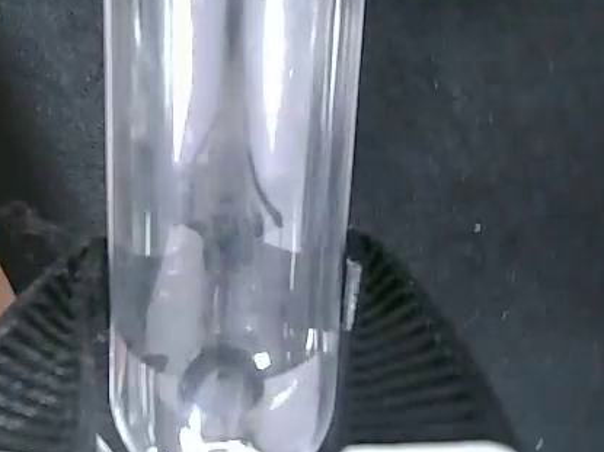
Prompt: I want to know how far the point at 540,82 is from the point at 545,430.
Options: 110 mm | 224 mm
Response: 110 mm

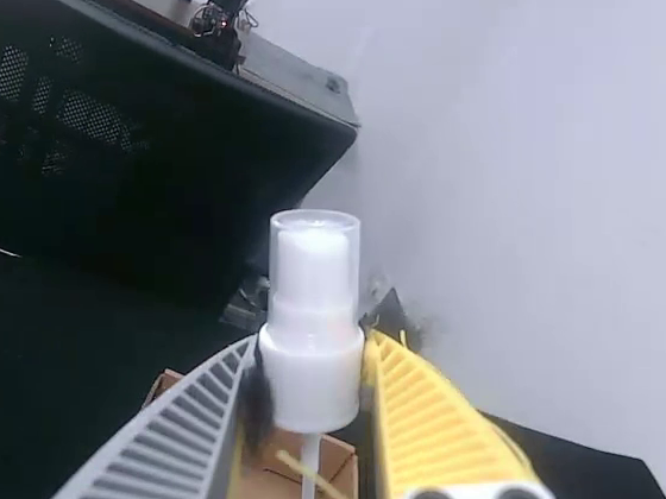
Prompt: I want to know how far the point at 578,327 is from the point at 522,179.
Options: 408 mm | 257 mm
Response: 408 mm

